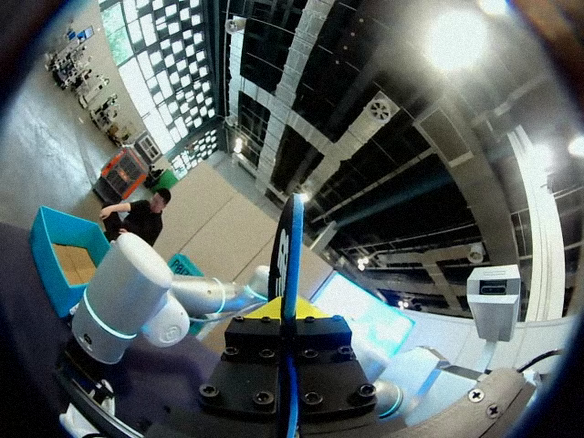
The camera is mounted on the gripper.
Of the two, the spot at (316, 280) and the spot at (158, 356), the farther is the spot at (316, 280).
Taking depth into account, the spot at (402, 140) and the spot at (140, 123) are 5.3 m apart.
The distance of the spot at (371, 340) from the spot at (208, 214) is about 2.4 m.
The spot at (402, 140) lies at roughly 2.9 m from the camera.
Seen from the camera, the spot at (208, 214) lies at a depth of 2.3 m.
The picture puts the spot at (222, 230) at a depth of 2.3 m.
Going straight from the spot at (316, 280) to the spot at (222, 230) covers 1.3 m.
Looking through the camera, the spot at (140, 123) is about 2.7 m away.
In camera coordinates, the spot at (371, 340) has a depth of 1.5 m.
